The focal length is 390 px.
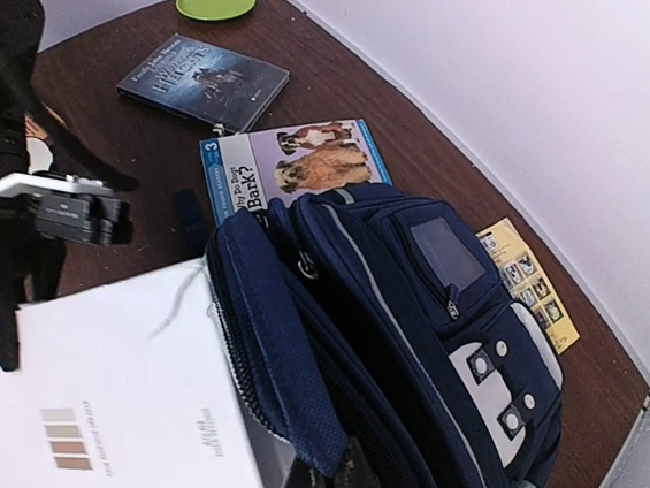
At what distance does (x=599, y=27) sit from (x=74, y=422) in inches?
23.48

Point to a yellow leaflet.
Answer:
(526, 281)

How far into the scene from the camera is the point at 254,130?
512 mm

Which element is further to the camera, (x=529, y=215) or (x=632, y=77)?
(x=529, y=215)

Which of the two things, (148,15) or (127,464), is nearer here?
(127,464)

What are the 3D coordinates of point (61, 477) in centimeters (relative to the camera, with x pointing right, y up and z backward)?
(-15.4, -13.6, -16.4)

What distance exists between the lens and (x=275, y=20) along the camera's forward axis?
64.3 centimetres

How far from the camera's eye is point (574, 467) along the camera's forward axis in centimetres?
37.5

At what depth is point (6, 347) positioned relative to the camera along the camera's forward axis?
0.173m

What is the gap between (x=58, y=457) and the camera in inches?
6.57

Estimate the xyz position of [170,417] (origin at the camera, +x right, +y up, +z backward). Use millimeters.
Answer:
(-73, -82, -164)

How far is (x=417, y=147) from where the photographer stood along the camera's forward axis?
21.66 inches

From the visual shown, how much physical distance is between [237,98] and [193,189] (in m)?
0.149

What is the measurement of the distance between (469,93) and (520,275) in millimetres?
278

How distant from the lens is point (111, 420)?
16.7cm

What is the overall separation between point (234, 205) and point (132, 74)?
28.4 centimetres

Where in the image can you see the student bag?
(399, 303)

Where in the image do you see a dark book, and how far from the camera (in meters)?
(205, 78), 0.514 meters

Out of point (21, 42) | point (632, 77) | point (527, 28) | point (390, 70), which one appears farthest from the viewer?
point (390, 70)

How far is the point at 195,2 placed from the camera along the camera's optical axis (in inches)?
24.53
